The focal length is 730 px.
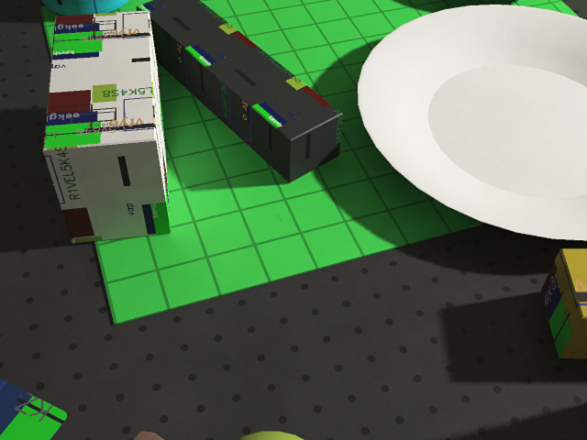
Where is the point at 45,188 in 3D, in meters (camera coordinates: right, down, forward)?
(-0.162, -0.021, 0.483)

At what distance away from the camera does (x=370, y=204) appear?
47.8 cm

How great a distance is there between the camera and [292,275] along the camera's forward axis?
1.439 feet

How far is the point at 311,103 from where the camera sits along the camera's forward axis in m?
0.484

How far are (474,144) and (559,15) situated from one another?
0.532 ft

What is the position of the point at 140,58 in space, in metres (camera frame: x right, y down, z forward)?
(-0.093, -0.098, 0.446)

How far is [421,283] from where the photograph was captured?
1.436ft

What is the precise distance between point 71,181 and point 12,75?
0.634 ft

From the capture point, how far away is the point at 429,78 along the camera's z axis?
55.7 centimetres

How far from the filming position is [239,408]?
38.2 cm

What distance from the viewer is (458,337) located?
413 millimetres

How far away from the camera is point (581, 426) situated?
0.379 meters

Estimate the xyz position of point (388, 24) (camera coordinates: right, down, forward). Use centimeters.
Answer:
(8.0, -16.6, 61.6)

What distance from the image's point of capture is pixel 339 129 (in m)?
0.487

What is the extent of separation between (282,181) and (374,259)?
0.285 ft
